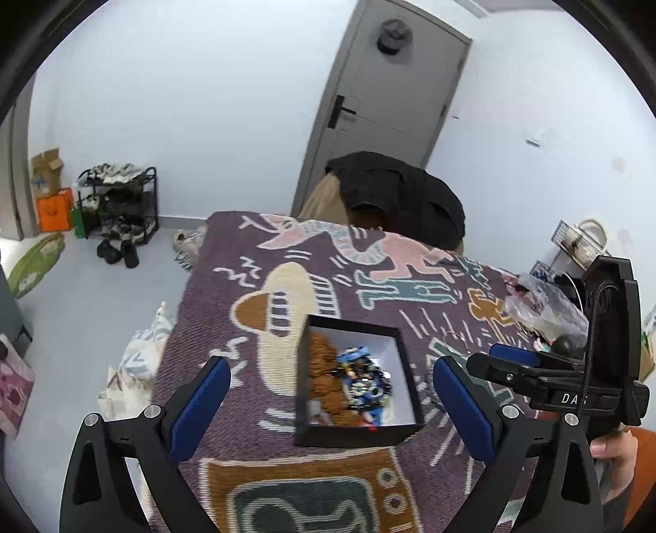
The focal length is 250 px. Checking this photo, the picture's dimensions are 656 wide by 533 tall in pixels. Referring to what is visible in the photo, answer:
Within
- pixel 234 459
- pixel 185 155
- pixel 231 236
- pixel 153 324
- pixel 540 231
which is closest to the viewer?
pixel 234 459

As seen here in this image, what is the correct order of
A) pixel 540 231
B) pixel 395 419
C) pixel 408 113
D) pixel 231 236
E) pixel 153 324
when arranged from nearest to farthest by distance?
pixel 395 419 < pixel 231 236 < pixel 153 324 < pixel 540 231 < pixel 408 113

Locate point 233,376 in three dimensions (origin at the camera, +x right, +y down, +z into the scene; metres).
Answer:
(-0.096, 0.090, 0.226)

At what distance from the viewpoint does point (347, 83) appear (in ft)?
3.913

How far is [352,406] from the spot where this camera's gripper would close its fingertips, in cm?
11.3

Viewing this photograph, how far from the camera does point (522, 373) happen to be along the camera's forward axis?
12.6cm

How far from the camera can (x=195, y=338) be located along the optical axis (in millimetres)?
233

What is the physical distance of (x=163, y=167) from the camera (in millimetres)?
1285

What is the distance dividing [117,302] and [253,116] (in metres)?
1.332

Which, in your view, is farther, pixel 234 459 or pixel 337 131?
pixel 337 131

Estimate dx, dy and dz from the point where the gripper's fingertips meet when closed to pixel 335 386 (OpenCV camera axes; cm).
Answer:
(0.5, 4.8, 6.7)

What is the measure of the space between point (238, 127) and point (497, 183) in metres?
1.538

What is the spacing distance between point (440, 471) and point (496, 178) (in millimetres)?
1392

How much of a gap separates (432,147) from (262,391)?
1.921m

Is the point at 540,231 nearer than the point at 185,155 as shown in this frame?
Yes

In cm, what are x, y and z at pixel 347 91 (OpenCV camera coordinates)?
(10.8, -120.6, 122.9)

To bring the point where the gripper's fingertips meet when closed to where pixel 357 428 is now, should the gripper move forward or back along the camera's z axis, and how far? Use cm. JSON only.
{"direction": "forward", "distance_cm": 3.4}

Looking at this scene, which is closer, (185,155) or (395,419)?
(395,419)

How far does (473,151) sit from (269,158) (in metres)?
1.282

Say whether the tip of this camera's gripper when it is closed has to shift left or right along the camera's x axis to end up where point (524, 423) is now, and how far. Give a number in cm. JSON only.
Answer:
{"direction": "right", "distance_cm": 6.5}

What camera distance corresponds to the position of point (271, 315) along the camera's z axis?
12.03 inches

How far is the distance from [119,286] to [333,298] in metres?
1.378

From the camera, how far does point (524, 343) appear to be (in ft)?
1.381

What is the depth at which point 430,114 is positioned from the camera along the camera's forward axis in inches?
54.69

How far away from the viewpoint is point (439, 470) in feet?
0.631

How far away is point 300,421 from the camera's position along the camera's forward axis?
178 mm

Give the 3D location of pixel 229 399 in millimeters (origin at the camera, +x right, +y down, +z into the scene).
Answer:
(-95, 107, 206)
